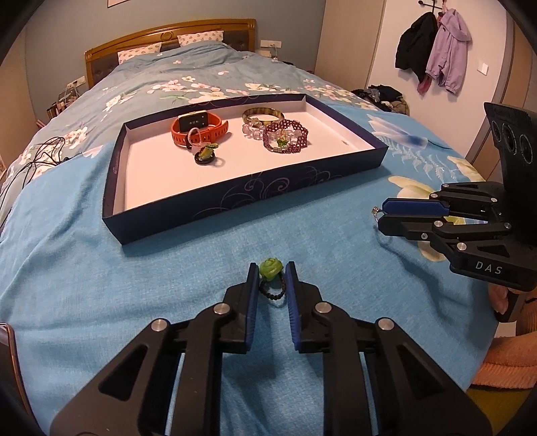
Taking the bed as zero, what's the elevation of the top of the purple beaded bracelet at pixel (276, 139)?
It reaches 1.7 cm.
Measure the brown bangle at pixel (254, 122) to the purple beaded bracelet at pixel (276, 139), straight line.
4.0 cm
